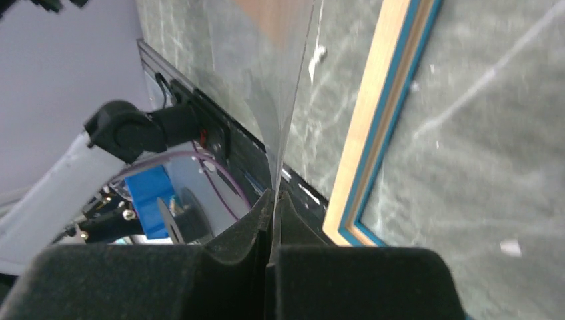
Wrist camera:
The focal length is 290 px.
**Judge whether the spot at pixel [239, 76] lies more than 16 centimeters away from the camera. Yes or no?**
yes

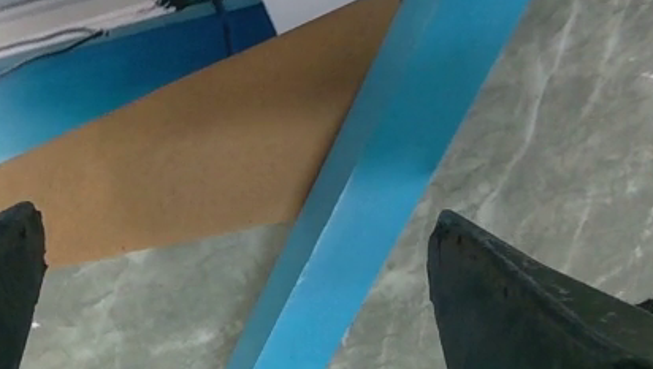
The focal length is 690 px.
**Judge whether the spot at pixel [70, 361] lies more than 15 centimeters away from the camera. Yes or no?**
yes

